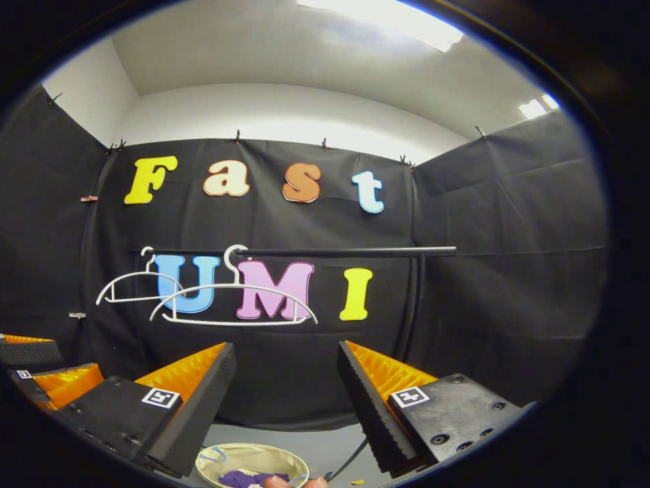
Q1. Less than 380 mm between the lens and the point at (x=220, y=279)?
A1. No

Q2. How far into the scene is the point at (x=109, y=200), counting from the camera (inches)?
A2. Roughly 25.8 in.

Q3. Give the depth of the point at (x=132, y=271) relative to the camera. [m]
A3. About 0.695 m.

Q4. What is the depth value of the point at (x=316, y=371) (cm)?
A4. Looks like 97.3 cm.

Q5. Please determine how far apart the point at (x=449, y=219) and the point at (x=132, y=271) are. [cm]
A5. Somewhere around 164.5 cm.

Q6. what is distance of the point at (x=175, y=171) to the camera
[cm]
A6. Around 84.7 cm.

